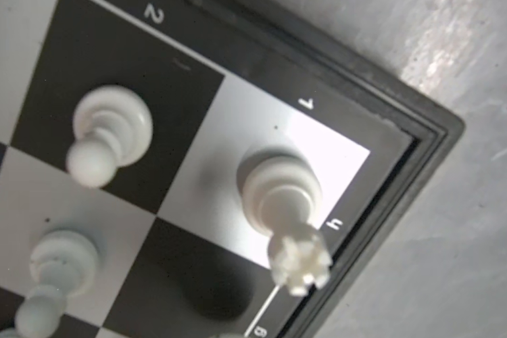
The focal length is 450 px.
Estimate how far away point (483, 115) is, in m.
0.119
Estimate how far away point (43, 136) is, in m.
0.099
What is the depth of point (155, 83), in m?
0.095
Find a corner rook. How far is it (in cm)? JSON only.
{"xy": [282, 194], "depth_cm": 9.4}
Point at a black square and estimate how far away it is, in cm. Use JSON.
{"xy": [194, 263], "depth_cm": 11.3}
